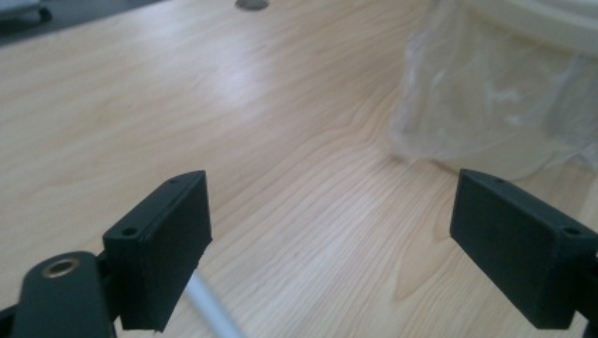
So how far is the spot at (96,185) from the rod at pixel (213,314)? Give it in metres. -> 0.14 metres
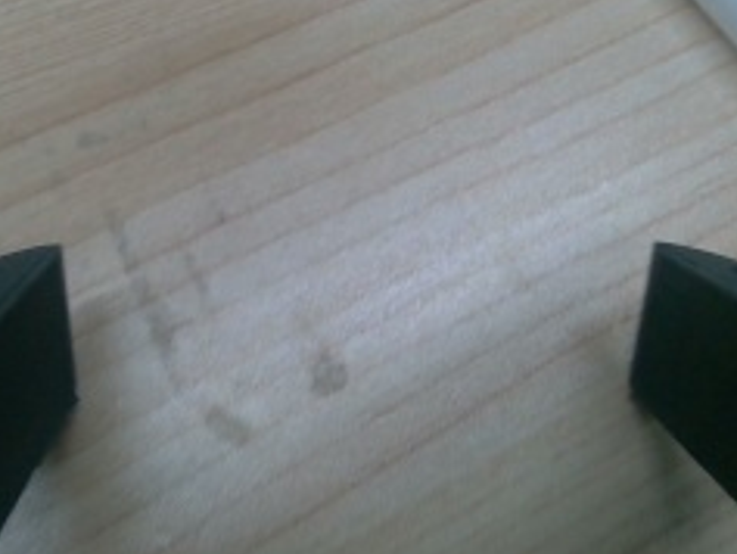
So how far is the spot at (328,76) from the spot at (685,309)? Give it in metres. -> 0.07 metres
